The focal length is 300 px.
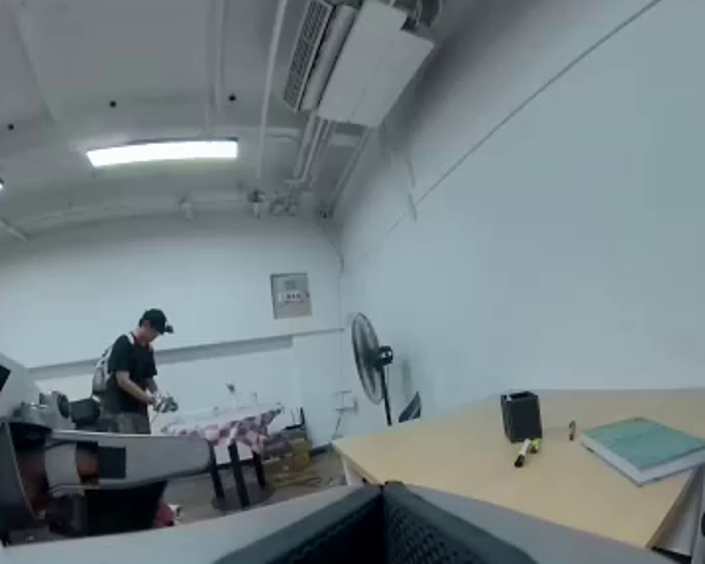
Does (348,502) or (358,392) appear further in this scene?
(358,392)

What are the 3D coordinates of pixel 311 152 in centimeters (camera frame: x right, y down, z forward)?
(-40.6, -125.6, 284.7)

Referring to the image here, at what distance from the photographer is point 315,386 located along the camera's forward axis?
3266 mm

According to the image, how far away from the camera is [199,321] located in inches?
122.41

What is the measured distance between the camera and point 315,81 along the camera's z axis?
1.878m

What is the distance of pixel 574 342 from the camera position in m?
1.016

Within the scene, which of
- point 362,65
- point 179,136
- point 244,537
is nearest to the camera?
point 244,537

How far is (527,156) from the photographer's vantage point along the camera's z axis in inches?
49.28

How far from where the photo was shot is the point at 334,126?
2620mm

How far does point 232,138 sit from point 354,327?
5.805ft

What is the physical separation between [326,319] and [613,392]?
9.877 ft

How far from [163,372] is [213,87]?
9.026 ft

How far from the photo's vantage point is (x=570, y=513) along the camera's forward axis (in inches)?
11.08

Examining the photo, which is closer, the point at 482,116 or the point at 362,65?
the point at 482,116

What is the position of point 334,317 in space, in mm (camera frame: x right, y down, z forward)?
(-216, 422, 3567)

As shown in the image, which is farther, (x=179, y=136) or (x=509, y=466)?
(x=179, y=136)

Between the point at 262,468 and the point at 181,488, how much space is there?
0.896 meters

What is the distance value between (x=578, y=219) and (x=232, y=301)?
3.231m

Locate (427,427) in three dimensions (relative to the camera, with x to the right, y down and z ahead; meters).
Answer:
(0.265, 0.521, 0.960)

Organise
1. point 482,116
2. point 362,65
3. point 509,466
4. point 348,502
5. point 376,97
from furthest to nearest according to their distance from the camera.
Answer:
point 376,97
point 362,65
point 482,116
point 509,466
point 348,502

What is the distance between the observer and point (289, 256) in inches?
142.93

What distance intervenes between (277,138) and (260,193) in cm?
57.5

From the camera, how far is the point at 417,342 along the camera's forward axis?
217.9 cm
